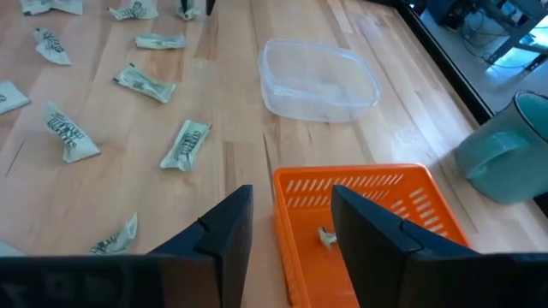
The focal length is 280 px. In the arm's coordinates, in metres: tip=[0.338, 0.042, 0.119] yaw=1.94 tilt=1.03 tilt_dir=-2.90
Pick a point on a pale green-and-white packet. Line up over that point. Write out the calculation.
Pale green-and-white packet: at (80, 148)
Spot straight below the gripper: (249, 282)
Gap right in the picture ≈ -0.149 m
Gap up in the picture ≈ 0.091 m
Picture right, in the arm's axes = (cos(yaw), sin(yaw)) = (cos(1.94), sin(1.94)) = (-0.361, 0.933)
Picture up, in the arm's axes = (-sin(yaw), cos(yaw)) = (-0.933, -0.361)
Move = gap right × picture right + gap up × picture up = -0.149 × (-0.361, 0.933) + 0.091 × (-0.933, -0.361) = (-0.031, -0.172) m
Goal = tip + move = (0.338, 0.042) + (-0.031, -0.172) = (0.307, -0.130) m
Length of the move = √((-0.031)² + (-0.172)²) = 0.175 m
Lined up before moving (within 0.02 m)? 0.175 ≥ 0.02, so no
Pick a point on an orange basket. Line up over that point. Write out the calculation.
Orange basket: at (398, 185)
Spot straight below the gripper: (249, 282)
Gap right in the picture ≈ 0.137 m
Gap up in the picture ≈ 0.088 m
Picture right, in the arm's axes = (cos(yaw), sin(yaw)) = (cos(1.94), sin(1.94)) = (-0.361, 0.933)
Picture up, in the arm's axes = (-sin(yaw), cos(yaw)) = (-0.933, -0.361)
Move = gap right × picture right + gap up × picture up = 0.137 × (-0.361, 0.933) + 0.088 × (-0.933, -0.361) = (-0.132, 0.096) m
Goal = tip + move = (0.338, 0.042) + (-0.132, 0.096) = (0.206, 0.138) m
Length of the move = √((-0.132)² + 0.096²) = 0.163 m
Lined up before moving (within 0.02 m)? 0.163 ≥ 0.02, so no
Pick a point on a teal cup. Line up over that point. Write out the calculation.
Teal cup: at (501, 155)
Spot straight below the gripper: (249, 282)
Gap right in the picture ≈ 0.260 m
Gap up in the picture ≈ 0.130 m
Picture right, in the arm's axes = (cos(yaw), sin(yaw)) = (cos(1.94), sin(1.94)) = (-0.361, 0.933)
Picture up, in the arm's axes = (-sin(yaw), cos(yaw)) = (-0.933, -0.361)
Move = gap right × picture right + gap up × picture up = 0.260 × (-0.361, 0.933) + 0.130 × (-0.933, -0.361) = (-0.215, 0.196) m
Goal = tip + move = (0.338, 0.042) + (-0.215, 0.196) = (0.123, 0.238) m
Length of the move = √((-0.215)² + 0.196²) = 0.291 m
Lined up before moving (within 0.02 m)? 0.291 ≥ 0.02, so no
